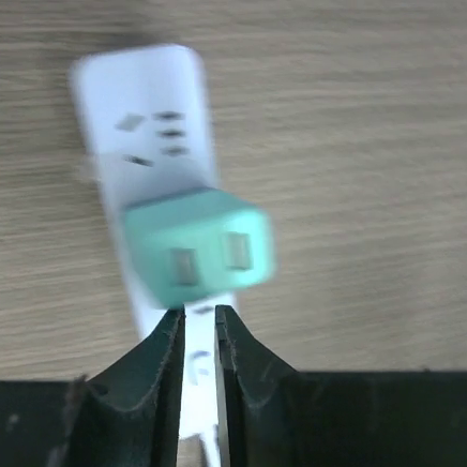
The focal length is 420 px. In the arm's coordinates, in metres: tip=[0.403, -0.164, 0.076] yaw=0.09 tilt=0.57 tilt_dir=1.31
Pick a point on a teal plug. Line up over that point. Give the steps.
Teal plug: pixel (200, 243)
Going straight down, the gripper lands at: (176, 255)
Offset right in the picture ≈ -0.002 m
Offset up in the picture ≈ 0.028 m
Picture right, in the arm's axes = (cos(yaw), sin(yaw)) = (cos(0.09), sin(0.09)) = (0.996, 0.090)
Picture up, in the arm's axes = (-sin(yaw), cos(yaw)) = (-0.090, 0.996)
Move = offset right × picture right + offset up × picture up = -0.002 × (0.996, 0.090) + 0.028 × (-0.090, 0.996) = (-0.005, 0.028) m
Target = tip + move = (0.403, -0.164) + (-0.005, 0.028) = (0.398, -0.136) m
Length of the move = √((-0.005)² + 0.028²) = 0.028 m
Lined up already (within 0.02 m)? 0.028 ≥ 0.02, so no
